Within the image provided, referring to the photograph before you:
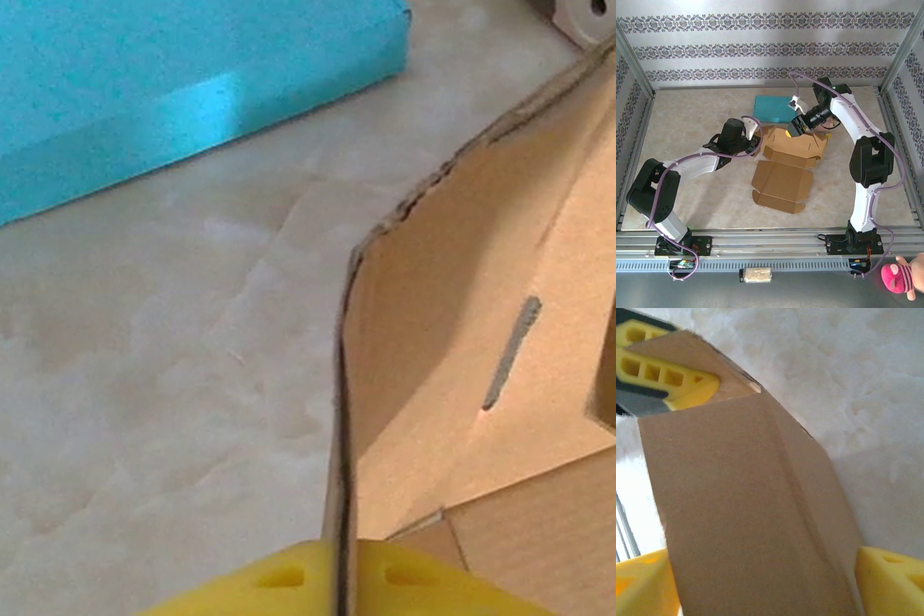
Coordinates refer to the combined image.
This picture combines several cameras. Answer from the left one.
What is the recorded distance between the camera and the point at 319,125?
11.31 inches

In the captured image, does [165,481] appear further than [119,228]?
No

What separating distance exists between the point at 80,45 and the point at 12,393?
122 mm

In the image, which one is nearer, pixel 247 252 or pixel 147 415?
pixel 147 415

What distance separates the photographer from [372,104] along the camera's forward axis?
0.295m

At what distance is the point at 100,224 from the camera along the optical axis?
0.257 metres

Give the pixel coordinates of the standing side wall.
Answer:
(461,365)

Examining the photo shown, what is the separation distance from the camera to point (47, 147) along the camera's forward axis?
239mm

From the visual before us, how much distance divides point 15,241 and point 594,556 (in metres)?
0.211

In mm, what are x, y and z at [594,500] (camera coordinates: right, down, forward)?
(87, 59, 217)

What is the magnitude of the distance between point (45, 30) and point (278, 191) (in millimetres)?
99

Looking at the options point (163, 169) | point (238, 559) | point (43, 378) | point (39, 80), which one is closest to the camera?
point (238, 559)

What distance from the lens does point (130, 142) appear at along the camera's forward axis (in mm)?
255

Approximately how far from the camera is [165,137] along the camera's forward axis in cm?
26.1

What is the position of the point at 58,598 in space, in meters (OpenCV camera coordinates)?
(-0.067, 0.078, 0.197)

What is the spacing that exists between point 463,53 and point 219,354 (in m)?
0.177

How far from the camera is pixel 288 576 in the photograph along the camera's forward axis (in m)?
0.081

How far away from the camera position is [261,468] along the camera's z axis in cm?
21.8
